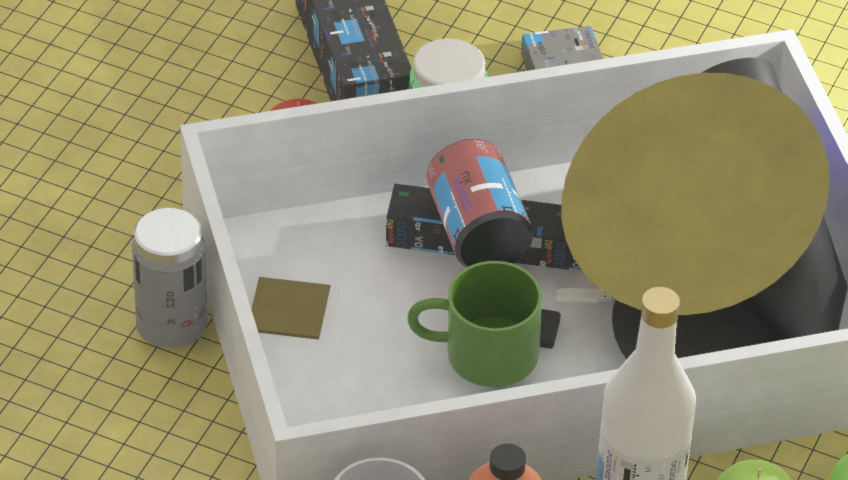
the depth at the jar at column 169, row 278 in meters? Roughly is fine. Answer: 2.9
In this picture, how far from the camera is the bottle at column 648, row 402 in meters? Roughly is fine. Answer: 2.6
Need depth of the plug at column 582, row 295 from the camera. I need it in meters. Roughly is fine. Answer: 3.0
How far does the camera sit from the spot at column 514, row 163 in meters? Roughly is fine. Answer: 3.1
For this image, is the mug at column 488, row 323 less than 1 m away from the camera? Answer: no
